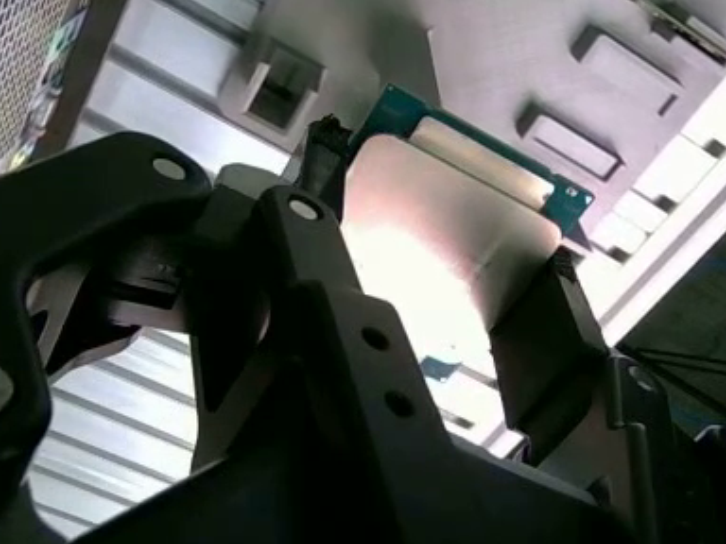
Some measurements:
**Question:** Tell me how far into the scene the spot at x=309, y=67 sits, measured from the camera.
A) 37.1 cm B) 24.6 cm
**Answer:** A) 37.1 cm

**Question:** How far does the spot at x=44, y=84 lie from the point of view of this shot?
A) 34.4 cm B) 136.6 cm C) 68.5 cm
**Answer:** A) 34.4 cm

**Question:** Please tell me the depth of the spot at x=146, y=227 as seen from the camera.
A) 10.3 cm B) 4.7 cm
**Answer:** A) 10.3 cm

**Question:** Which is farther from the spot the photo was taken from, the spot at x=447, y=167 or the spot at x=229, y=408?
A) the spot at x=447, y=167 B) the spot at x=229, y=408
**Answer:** A) the spot at x=447, y=167

